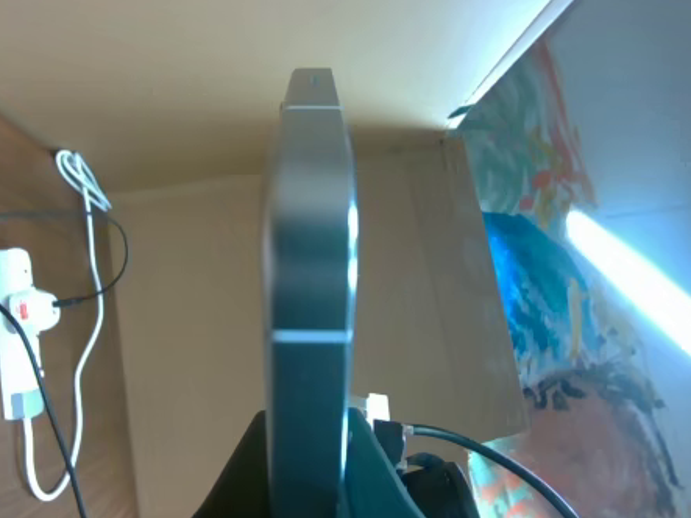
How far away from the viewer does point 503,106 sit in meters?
2.72 m
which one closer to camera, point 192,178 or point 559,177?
point 192,178
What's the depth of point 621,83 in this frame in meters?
2.68 m
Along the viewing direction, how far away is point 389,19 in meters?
0.64 m
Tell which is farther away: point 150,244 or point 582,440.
point 582,440
